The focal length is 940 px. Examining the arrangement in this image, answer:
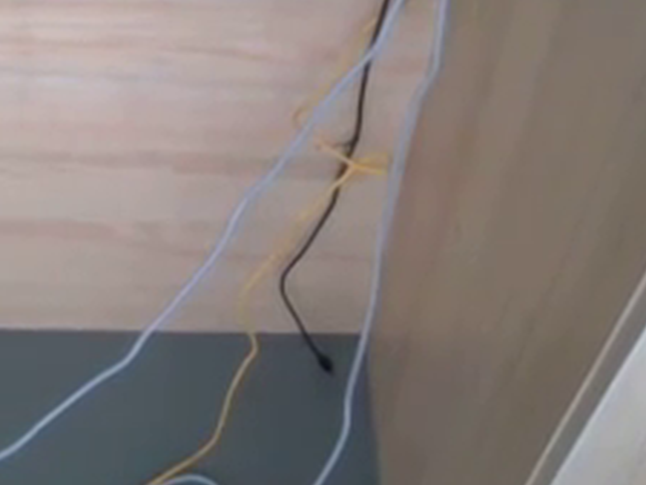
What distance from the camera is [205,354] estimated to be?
124.9 cm

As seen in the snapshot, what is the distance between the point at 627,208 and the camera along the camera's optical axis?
541 mm

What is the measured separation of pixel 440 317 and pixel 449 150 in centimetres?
15.6

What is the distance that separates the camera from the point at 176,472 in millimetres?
1150

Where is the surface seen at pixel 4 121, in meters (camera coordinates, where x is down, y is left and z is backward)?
(-0.126, 0.336, -1.006)

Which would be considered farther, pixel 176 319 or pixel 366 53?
pixel 176 319

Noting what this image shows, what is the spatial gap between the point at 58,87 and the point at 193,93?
0.454 ft

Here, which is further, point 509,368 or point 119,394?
point 119,394

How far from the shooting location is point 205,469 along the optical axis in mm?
1156

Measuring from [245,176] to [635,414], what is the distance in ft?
1.97

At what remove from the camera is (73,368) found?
1222 mm

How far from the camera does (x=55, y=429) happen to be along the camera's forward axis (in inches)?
46.14

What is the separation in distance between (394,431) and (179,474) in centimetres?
26.5

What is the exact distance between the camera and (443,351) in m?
0.90

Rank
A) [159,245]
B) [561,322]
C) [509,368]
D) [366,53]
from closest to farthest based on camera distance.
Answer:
[561,322], [509,368], [366,53], [159,245]

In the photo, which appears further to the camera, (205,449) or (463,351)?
(205,449)

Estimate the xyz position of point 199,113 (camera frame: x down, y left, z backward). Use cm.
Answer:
(-13.4, 12.9, -101.2)

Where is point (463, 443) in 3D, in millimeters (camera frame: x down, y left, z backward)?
(172, -120, -832)

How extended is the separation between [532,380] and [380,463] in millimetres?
536

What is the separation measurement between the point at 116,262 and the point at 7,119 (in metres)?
0.24

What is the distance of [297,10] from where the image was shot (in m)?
0.93

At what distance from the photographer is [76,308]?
123.2 centimetres

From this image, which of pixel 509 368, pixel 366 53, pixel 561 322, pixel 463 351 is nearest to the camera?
pixel 561 322
